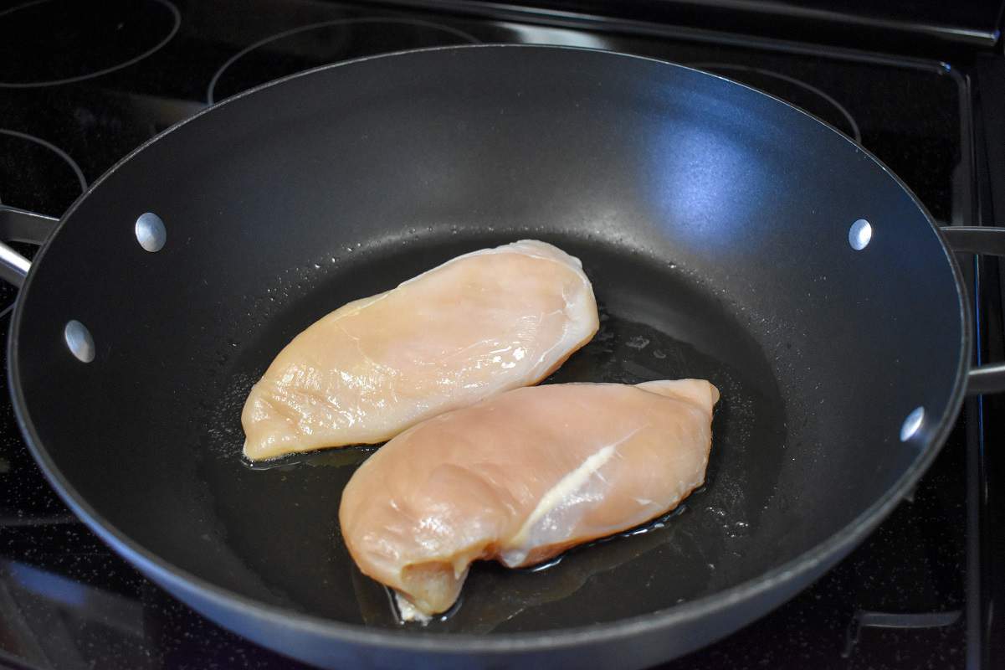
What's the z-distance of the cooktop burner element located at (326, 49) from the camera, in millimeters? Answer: Its depth is about 762 millimeters.
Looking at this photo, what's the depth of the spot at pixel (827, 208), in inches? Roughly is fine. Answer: The depth is 24 inches.
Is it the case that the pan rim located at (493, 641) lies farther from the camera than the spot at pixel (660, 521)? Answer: no
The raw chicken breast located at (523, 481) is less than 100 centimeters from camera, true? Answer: yes
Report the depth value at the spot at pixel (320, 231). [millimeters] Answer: Estimated at 651 millimeters.
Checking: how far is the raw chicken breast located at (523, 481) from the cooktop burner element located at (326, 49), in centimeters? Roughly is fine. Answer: About 35 centimeters apart.
